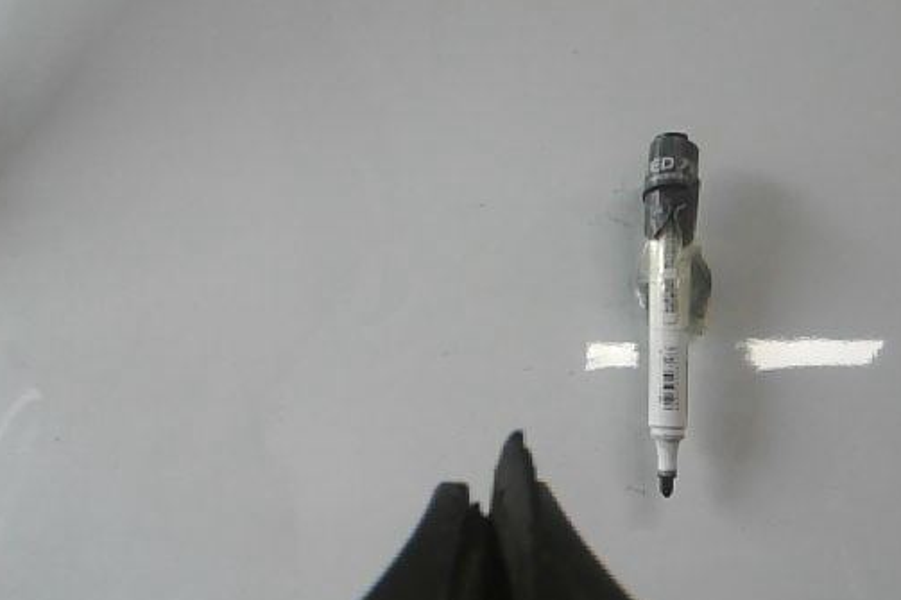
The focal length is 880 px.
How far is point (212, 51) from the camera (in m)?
0.375
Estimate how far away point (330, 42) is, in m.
0.373
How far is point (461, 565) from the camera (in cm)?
9.6
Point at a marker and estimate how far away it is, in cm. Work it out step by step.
Position in the image: (676, 274)
Opposite edges: (675, 133), (675, 482)
Size in pixels = 482 - 133 = 349 px
Actual size ≈ 12.9 cm
Distance = focal length · actual size / size in pixels = 880 · 12.9 / 349 = 32.5 cm
